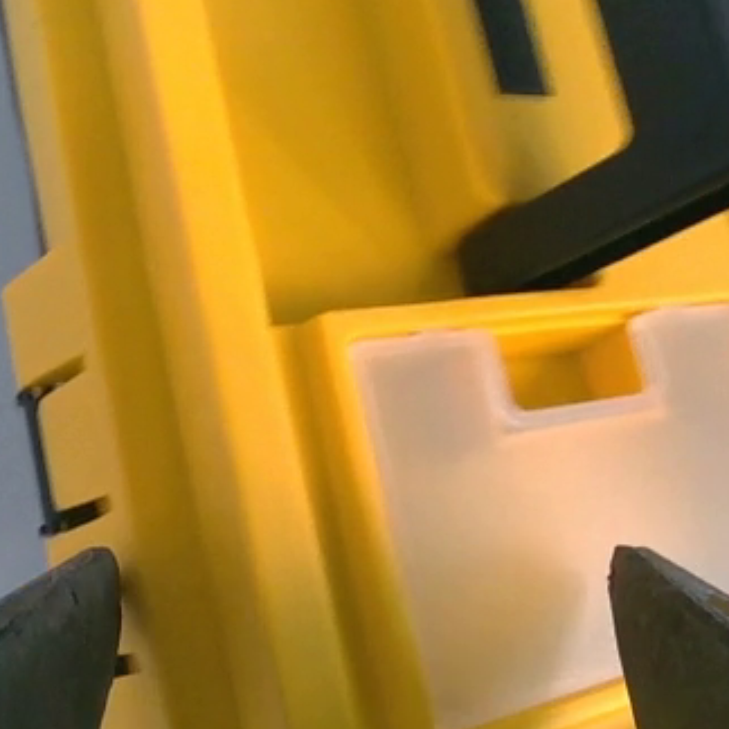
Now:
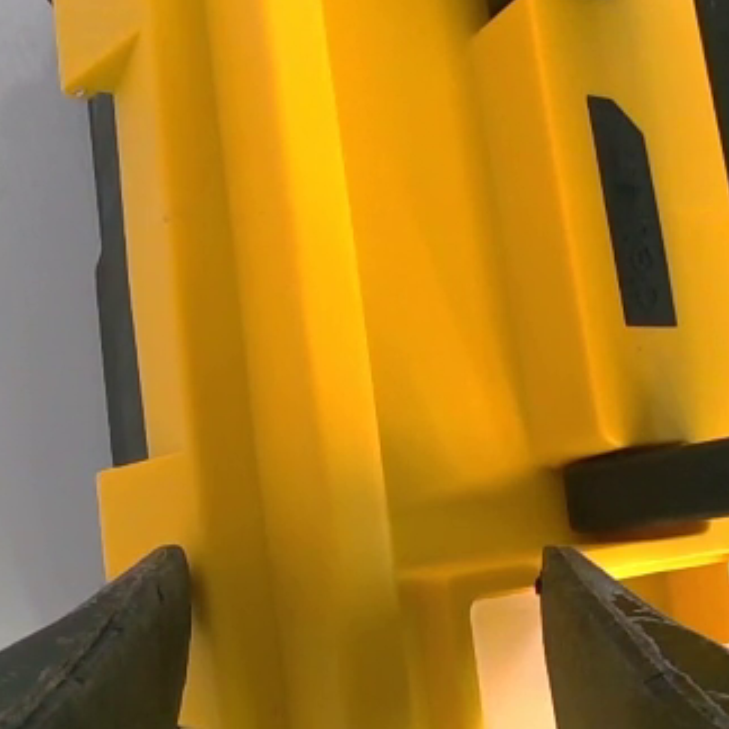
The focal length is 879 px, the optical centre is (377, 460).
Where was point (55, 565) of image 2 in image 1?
out of view
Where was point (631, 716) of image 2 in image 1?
on the gripper
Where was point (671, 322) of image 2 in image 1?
moved
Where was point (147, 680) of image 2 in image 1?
on the gripper
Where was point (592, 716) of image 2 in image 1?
on the gripper
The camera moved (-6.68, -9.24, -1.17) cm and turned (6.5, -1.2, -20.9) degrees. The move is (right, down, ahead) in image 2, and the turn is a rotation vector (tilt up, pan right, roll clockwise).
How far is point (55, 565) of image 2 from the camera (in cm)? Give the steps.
Same point in image 1: out of view, so can't triangulate
Depth by eye ≈ 28.3 cm
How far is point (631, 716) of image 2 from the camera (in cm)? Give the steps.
Same point in image 1: it moves with the camera, so can't triangulate
Depth by eye ≈ 9.8 cm
